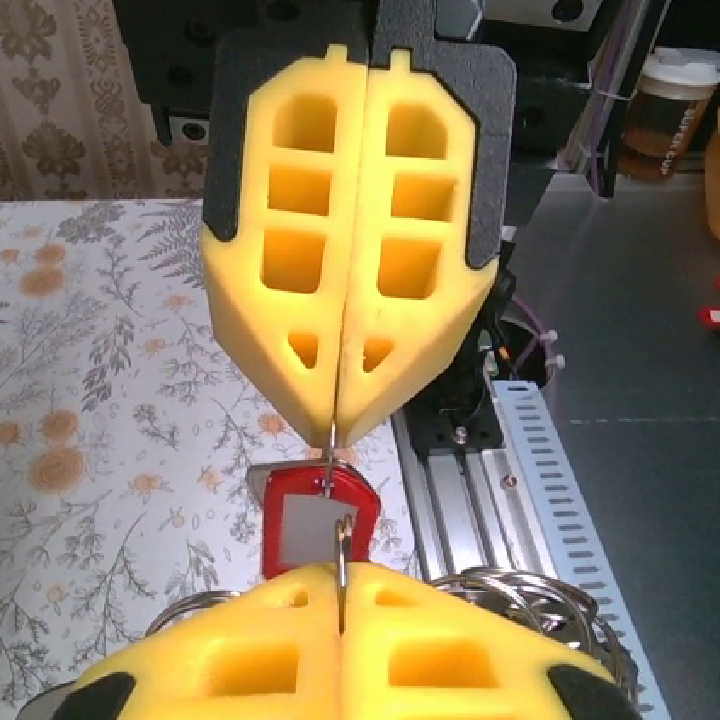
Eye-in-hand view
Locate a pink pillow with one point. not in this picture
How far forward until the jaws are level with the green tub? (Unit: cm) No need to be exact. no green tub visible
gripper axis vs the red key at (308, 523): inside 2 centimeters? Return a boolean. true
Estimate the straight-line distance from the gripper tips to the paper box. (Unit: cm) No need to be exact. paper box not visible
